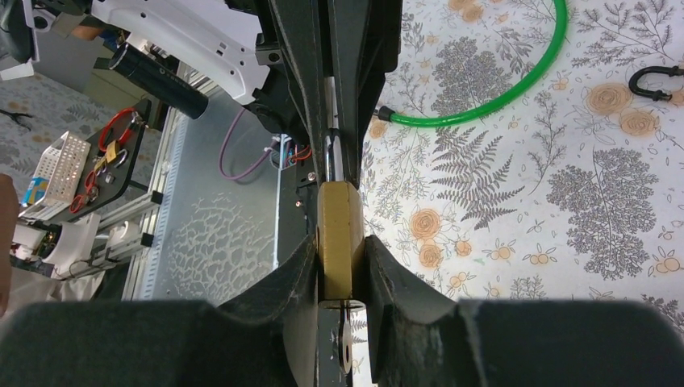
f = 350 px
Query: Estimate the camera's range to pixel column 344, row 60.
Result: 13.7 centimetres
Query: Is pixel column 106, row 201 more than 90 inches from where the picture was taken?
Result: No
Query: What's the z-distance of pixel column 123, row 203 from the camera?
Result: 119.0 centimetres
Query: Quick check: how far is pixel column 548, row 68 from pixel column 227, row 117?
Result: 64.1 centimetres
